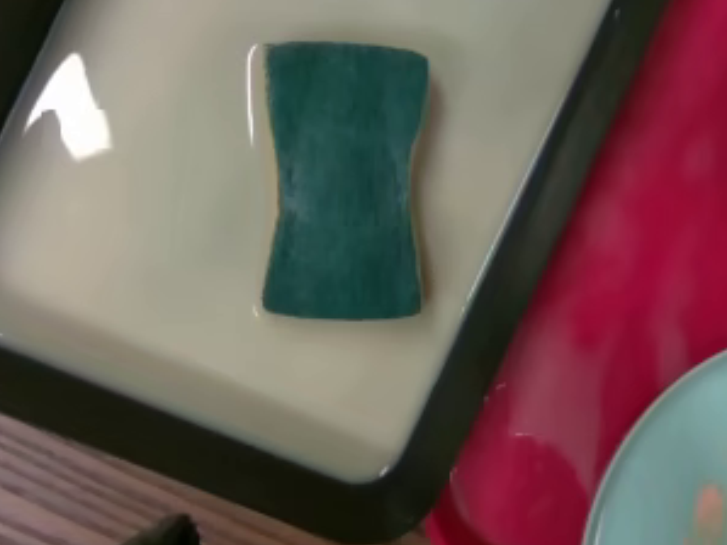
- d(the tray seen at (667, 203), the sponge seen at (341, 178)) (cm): 13.0
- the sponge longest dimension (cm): 8.7
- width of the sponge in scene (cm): 4.4
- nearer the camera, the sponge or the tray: sponge
